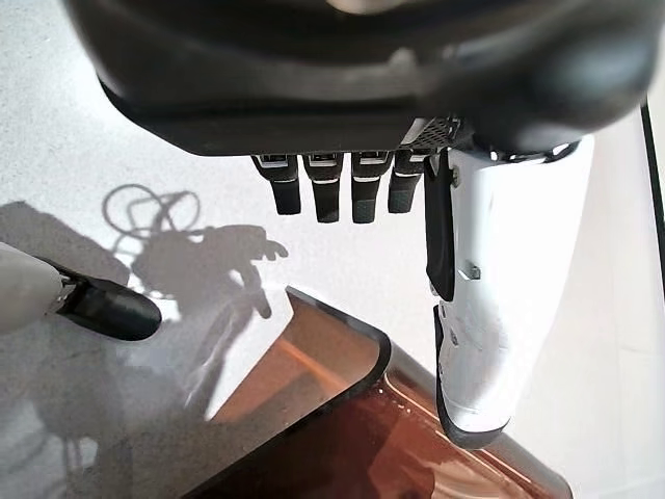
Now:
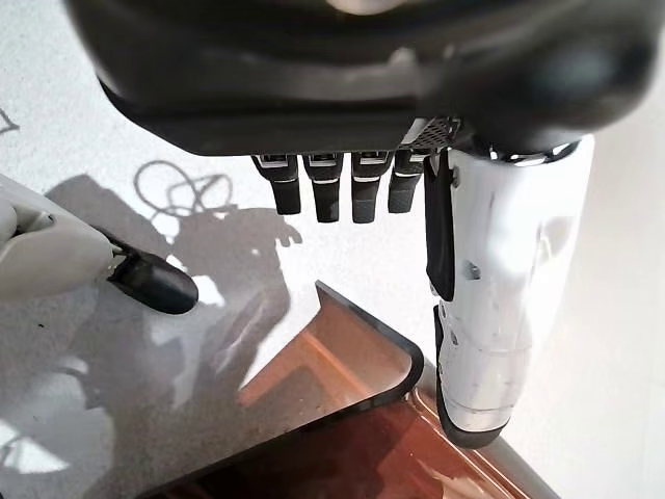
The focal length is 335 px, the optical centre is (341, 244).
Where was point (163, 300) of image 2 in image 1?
[122, 327]
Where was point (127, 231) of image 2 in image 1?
[74, 258]
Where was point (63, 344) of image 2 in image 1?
[17, 388]
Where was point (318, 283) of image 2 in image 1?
[288, 289]
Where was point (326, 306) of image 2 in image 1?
[299, 310]
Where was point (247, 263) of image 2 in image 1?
[213, 278]
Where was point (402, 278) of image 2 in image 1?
[372, 273]
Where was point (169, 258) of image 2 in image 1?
[128, 282]
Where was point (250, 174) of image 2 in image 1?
[204, 185]
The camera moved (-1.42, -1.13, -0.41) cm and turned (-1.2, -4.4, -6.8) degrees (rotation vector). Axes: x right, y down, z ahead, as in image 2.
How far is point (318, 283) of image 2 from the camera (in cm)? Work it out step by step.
Same point in image 1: (288, 289)
Lens distortion: small
With the camera's turn undone = (288, 289) rotated by (1.2, 4.4, 6.8) degrees = (310, 276)
Shift in x = 310 - 318 = -8 px, too small to triangulate
Depth by eye ≈ 56.1 cm
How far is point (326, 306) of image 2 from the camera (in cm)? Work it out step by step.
Same point in image 1: (299, 310)
Lens distortion: small
With the camera's turn undone = (299, 310) rotated by (1.2, 4.4, 6.8) degrees = (318, 298)
Shift in x = 318 - 326 = -8 px, too small to triangulate
Depth by eye ≈ 57.0 cm
